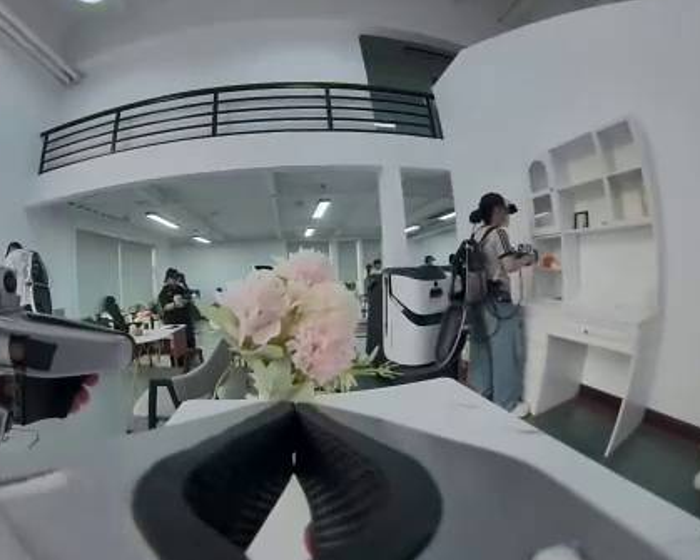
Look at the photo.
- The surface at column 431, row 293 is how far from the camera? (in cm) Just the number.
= 220.0
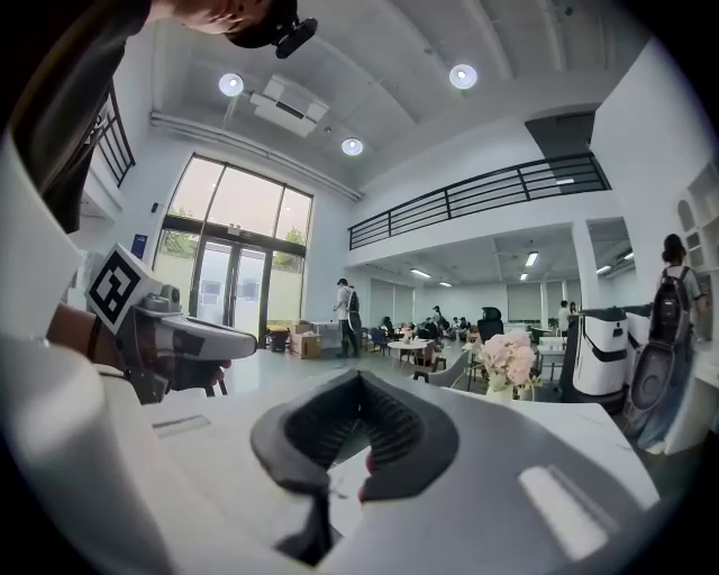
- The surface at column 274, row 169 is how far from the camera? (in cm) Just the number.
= 374.5
